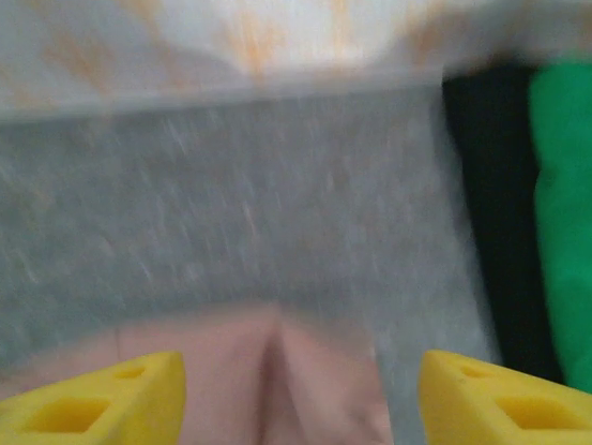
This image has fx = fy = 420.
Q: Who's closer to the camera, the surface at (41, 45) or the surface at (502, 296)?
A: It's the surface at (502, 296).
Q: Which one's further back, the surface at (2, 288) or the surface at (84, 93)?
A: The surface at (84, 93), it's more distant.
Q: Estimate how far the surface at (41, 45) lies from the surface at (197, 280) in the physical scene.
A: Somewhere around 221 mm.
